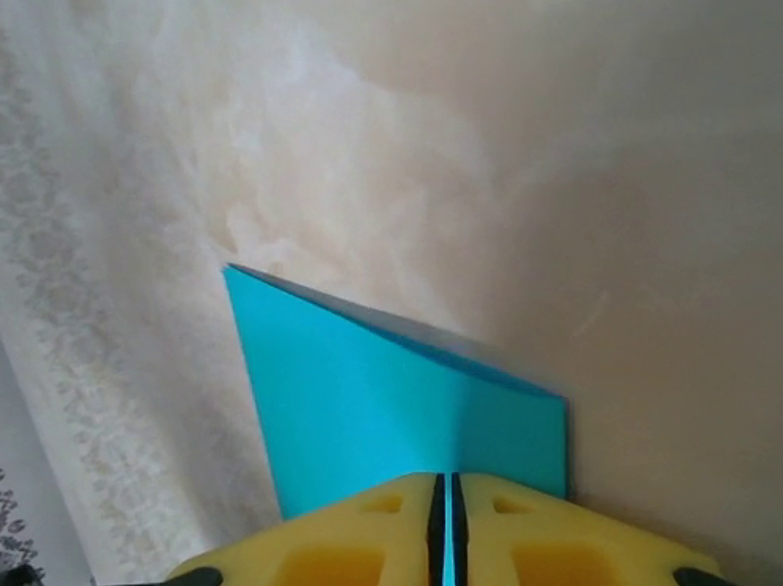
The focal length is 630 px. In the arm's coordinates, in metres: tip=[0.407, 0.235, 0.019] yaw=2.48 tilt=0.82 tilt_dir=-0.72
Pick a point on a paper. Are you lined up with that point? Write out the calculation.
Paper: at (362, 406)
Where the gripper would land if lowered vertically: (481, 479)
Error right in the picture ≈ -0.029 m
Error up in the picture ≈ 0.000 m
Picture right, in the arm's axes = (cos(yaw), sin(yaw)) = (cos(2.48), sin(2.48)) = (-0.789, 0.614)
Picture up, in the arm's axes = (-sin(yaw), cos(yaw)) = (-0.614, -0.789)
Move = error right × picture right + error up × picture up = -0.029 × (-0.789, 0.614) + 0.000 × (-0.614, -0.789) = (0.023, -0.018) m
Target = tip + move = (0.407, 0.235) + (0.023, -0.018) = (0.430, 0.217) m
Length of the move = √(0.023² + (-0.018)²) = 0.029 m
Lined up (within 0.02 m)? 0.029 ≥ 0.02, so no
